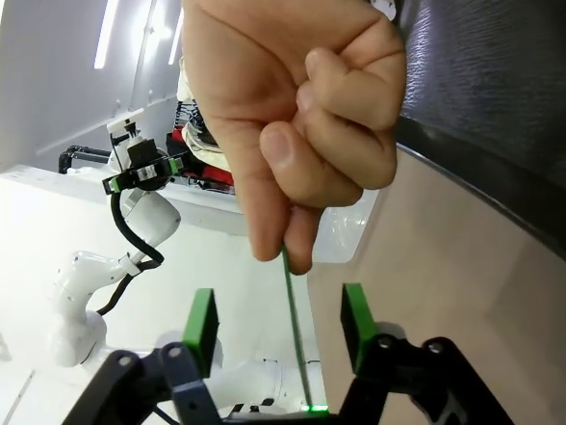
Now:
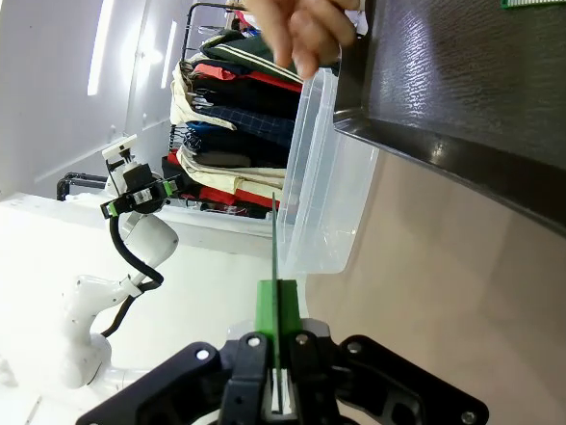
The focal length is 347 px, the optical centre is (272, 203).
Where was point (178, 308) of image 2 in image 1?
[175, 287]
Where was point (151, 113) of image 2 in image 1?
[158, 89]
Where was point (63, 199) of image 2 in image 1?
[64, 172]
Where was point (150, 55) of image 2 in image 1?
[159, 31]
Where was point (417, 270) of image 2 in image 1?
[431, 268]
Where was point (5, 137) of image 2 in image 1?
[8, 108]
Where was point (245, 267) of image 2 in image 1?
[245, 249]
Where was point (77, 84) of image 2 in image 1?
[84, 57]
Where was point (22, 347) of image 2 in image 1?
[17, 320]
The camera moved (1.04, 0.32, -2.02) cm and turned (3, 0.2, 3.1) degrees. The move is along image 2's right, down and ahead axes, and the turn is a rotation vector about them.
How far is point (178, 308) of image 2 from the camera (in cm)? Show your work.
Match in image 1: (175, 287)
Lens distortion: too large to triangulate
Depth ~ 191.3 cm
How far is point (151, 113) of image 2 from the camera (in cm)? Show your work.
Match in image 1: (158, 89)
Lens distortion: too large to triangulate
Depth ~ 470.3 cm
